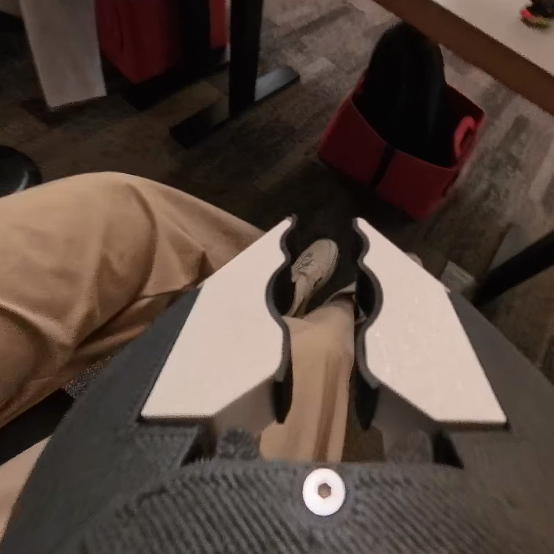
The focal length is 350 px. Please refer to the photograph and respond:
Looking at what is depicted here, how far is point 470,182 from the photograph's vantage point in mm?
1189

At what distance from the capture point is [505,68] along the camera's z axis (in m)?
0.317

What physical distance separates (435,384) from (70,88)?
0.980m

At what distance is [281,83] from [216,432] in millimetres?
1388

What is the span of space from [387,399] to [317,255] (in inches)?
32.91

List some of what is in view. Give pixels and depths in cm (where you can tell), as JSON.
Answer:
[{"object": "tan trouser leg", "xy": [46, 285], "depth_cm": 29.4}, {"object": "red fabric bin", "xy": [400, 150]}, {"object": "pale shoe", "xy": [313, 267], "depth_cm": 85.2}]

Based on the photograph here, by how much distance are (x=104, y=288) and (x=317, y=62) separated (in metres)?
1.427

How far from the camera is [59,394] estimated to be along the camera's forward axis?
13.16 inches

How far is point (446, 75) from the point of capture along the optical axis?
1.469m

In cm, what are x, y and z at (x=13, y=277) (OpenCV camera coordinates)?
(-18.4, -0.3, 28.2)

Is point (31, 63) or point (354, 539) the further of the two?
point (31, 63)

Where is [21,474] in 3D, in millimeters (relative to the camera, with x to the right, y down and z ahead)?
(-150, 117, 247)

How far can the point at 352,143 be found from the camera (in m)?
0.985

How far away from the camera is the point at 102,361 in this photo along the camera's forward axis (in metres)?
0.378

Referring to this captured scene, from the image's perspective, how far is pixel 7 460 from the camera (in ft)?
0.904

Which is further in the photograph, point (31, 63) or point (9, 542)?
point (31, 63)

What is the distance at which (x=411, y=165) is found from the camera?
0.875 meters
